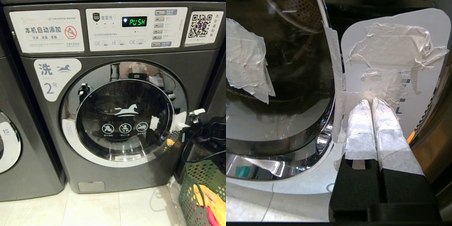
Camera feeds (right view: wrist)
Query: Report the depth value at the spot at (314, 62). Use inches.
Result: 6.0 in.
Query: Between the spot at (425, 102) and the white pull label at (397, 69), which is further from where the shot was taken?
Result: The spot at (425, 102).
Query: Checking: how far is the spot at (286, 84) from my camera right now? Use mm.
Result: 182 mm.
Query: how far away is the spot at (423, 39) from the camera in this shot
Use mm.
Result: 117 mm.
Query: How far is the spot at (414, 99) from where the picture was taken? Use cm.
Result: 14.8 cm.
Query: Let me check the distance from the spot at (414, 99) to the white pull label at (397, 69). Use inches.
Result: 1.2 in.
